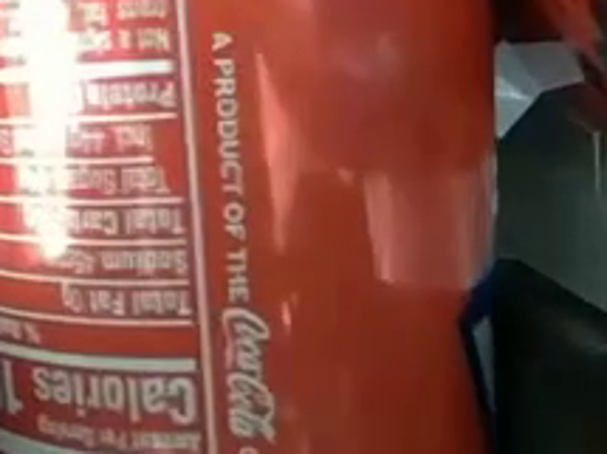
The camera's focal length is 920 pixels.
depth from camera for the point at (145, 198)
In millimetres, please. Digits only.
73
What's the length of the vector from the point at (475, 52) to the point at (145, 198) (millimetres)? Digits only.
34
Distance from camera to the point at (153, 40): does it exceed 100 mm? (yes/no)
No
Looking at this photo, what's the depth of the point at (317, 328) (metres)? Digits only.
0.079
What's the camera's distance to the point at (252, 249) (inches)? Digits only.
3.0
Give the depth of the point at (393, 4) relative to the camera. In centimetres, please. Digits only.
7.7
